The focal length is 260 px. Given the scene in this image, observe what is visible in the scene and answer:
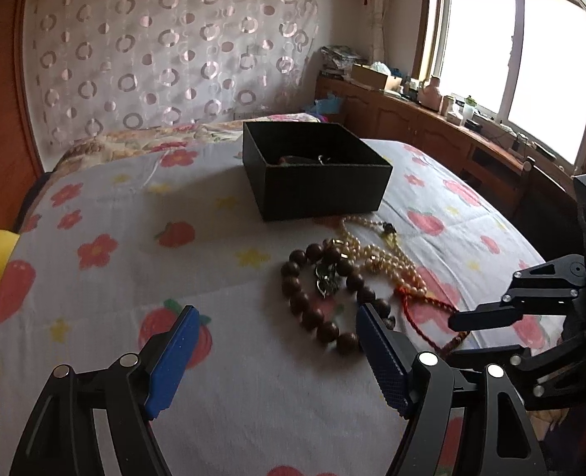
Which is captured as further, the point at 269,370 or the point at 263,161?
the point at 263,161

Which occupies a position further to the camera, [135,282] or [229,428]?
[135,282]

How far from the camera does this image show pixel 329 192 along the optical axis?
0.23 metres

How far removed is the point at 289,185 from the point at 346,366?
145 mm

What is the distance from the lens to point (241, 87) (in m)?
1.78

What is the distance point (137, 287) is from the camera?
160mm

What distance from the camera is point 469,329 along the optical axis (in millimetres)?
146

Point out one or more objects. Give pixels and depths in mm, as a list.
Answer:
- box (313, 175): 212 mm

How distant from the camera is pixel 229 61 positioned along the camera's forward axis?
1593mm

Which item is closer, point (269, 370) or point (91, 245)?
point (269, 370)

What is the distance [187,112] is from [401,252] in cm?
203.1

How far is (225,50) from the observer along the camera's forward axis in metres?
1.52

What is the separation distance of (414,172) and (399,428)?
0.37 meters

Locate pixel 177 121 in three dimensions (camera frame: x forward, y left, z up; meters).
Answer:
(1.732, 0.899, 0.931)

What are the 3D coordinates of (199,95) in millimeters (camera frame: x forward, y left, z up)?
(1682, 713, 1114)

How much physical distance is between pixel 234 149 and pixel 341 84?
186.8 centimetres

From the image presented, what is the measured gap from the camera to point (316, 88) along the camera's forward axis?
2045mm

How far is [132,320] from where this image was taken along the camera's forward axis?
140 mm
